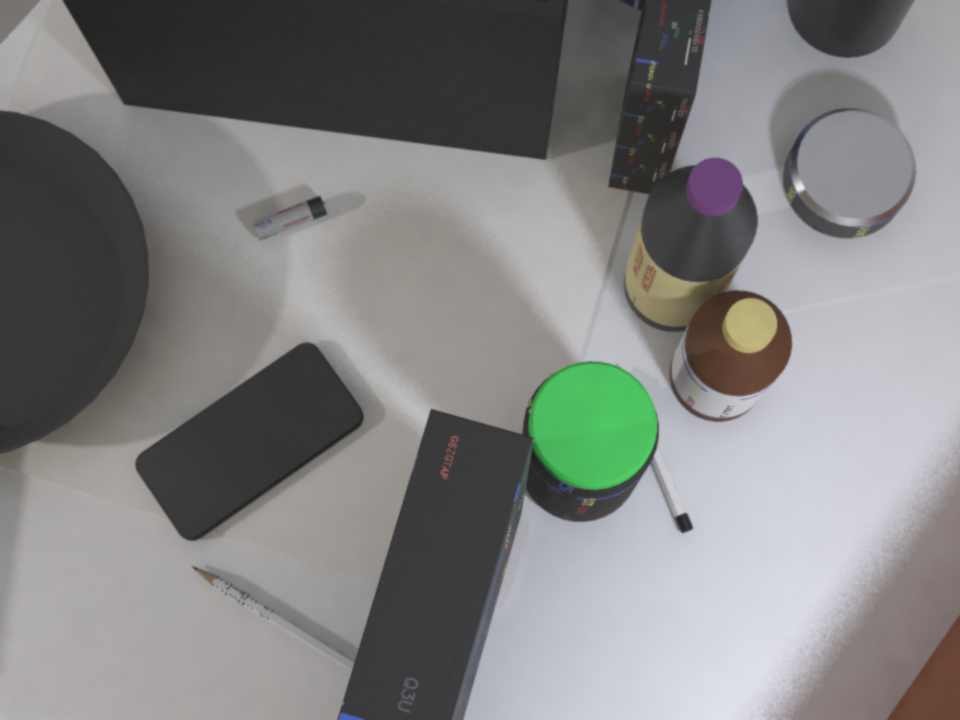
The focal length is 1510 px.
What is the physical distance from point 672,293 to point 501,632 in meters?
0.246

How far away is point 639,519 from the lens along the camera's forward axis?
99.9cm

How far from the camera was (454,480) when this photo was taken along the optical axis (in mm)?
721

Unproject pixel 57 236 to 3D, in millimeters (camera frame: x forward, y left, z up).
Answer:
(1040, 290, 85)

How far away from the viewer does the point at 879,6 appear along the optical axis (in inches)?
39.26

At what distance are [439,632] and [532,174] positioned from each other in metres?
0.436

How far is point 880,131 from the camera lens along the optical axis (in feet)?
3.360

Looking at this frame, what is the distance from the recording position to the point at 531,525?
998mm

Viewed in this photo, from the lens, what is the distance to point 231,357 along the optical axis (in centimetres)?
102.4

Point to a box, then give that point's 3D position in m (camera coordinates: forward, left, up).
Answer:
[659,91], at (0.882, -0.105, 0.157)

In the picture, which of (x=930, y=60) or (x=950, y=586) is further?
(x=930, y=60)

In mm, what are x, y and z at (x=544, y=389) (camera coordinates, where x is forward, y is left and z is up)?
(873, -37, -17)

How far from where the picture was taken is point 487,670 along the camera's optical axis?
3.205 ft

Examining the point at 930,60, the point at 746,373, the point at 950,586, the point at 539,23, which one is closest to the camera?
the point at 539,23

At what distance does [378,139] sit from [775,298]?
29.6cm

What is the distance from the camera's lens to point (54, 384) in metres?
1.016

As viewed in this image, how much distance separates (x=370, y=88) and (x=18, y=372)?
1.001 feet

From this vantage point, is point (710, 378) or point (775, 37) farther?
point (775, 37)
